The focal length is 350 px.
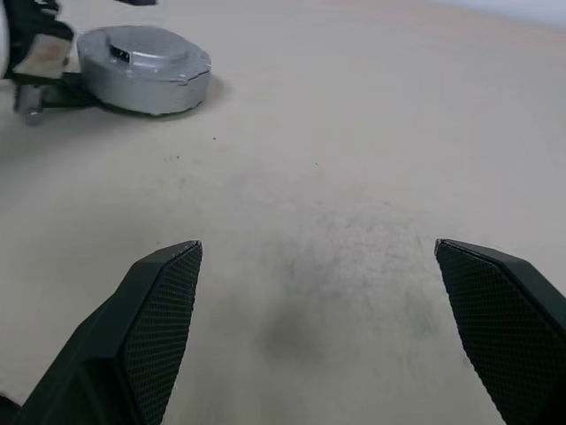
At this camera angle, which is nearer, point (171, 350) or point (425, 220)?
point (171, 350)

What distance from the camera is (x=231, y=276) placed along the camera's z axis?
16.2 cm

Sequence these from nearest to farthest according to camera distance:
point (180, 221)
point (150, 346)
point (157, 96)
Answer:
point (150, 346) → point (180, 221) → point (157, 96)

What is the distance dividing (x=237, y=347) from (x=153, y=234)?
7.3 centimetres

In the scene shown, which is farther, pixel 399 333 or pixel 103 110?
pixel 103 110

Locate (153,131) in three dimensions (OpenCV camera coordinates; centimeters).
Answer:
(-8.6, -5.5, 23.9)

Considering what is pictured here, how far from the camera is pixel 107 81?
236mm

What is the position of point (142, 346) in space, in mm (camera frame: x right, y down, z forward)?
(-25, 25, 64)

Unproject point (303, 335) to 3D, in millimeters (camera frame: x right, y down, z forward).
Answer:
(11, 52, 147)

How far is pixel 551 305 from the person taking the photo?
0.212 feet

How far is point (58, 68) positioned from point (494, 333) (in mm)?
262

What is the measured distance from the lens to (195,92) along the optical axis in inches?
9.96

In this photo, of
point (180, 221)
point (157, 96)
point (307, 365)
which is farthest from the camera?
point (157, 96)

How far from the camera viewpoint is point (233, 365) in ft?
0.43

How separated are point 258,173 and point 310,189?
3.4cm

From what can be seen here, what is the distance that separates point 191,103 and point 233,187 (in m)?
0.09

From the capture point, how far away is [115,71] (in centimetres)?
22.9

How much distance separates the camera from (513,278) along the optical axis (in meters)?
0.07

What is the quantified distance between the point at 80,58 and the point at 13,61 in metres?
0.05

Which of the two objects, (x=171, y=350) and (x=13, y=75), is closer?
(x=171, y=350)

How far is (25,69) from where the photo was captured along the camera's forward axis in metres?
0.20

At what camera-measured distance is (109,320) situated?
0.06 metres

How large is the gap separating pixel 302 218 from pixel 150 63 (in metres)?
0.15
